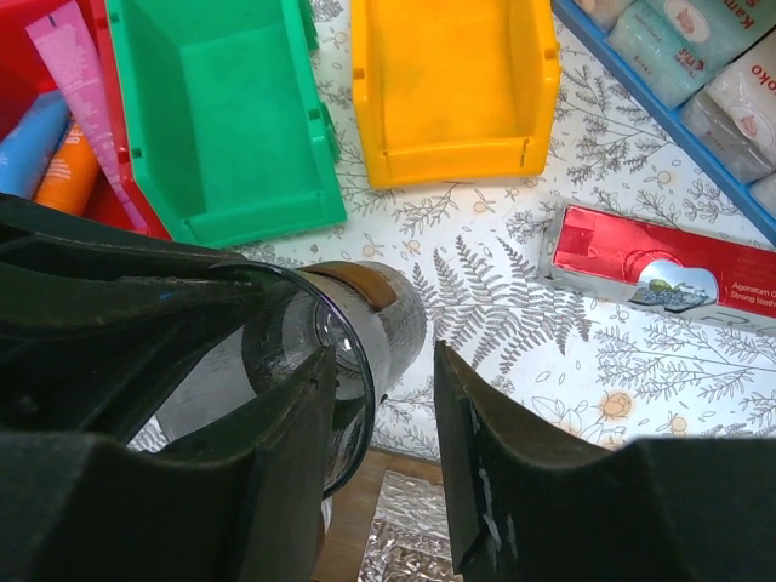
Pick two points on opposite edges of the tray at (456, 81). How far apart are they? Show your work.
Actual size ~ 12.0 cm
Edges: (353, 93), (555, 93)
Size in pixels = 555 - 353 = 202 px
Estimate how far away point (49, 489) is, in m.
0.032
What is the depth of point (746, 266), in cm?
29.1
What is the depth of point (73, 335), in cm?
9.8
